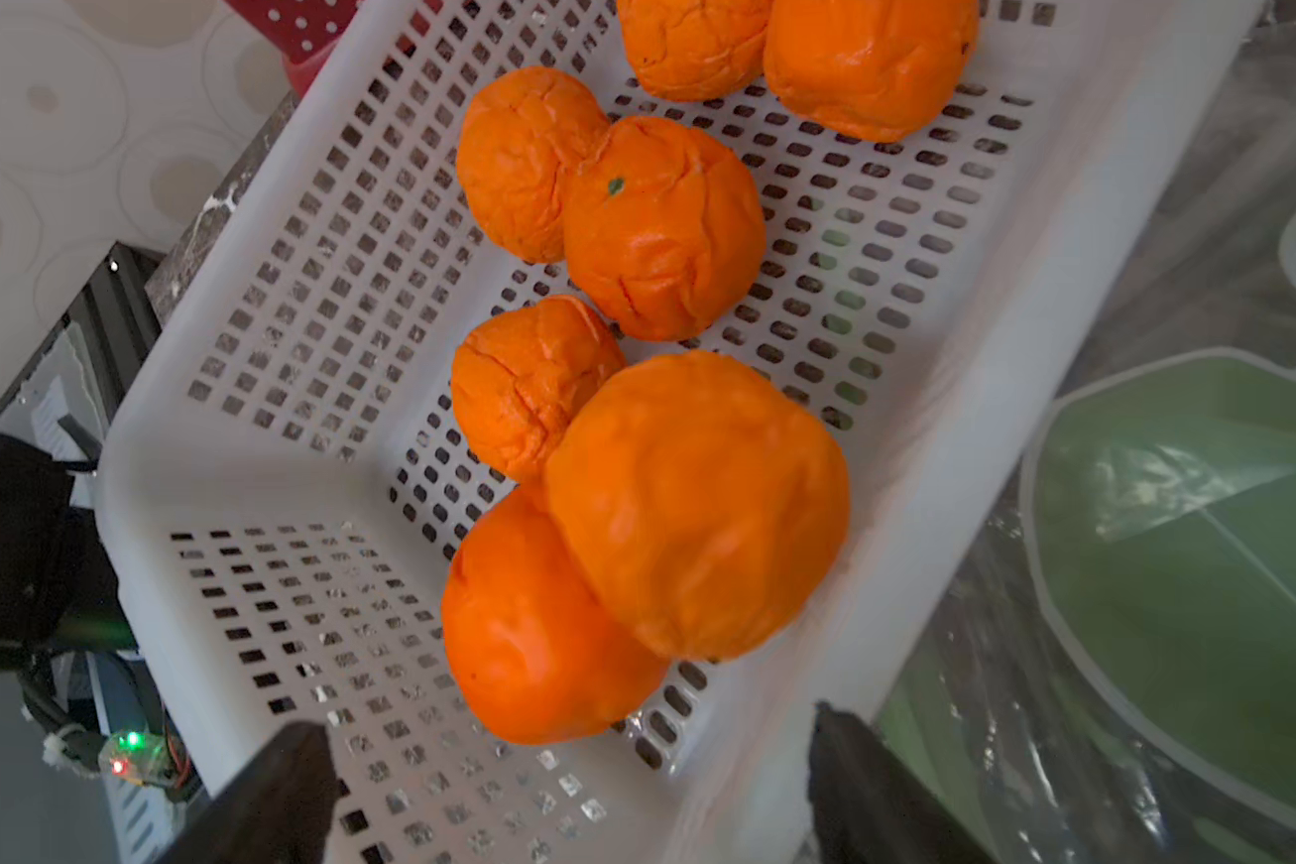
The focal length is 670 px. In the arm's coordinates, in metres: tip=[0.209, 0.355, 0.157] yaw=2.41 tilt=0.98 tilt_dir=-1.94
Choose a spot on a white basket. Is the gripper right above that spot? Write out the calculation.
White basket: at (1009, 359)
Where the gripper would land: (789, 723)
Error right in the picture ≈ 0.069 m
Error up in the picture ≈ 0.059 m
Picture right, in the arm's axes = (cos(yaw), sin(yaw)) = (cos(2.41), sin(2.41)) = (-0.744, 0.668)
Picture up, in the arm's axes = (-sin(yaw), cos(yaw)) = (-0.668, -0.744)
Move = error right × picture right + error up × picture up = 0.069 × (-0.744, 0.668) + 0.059 × (-0.668, -0.744) = (-0.091, 0.002) m
Goal = tip + move = (0.209, 0.355) + (-0.091, 0.002) = (0.118, 0.357) m
Distance to move = √((-0.091)² + 0.002²) = 0.091 m
Lined up (within 0.02 m)? 0.091 ≥ 0.02, so no
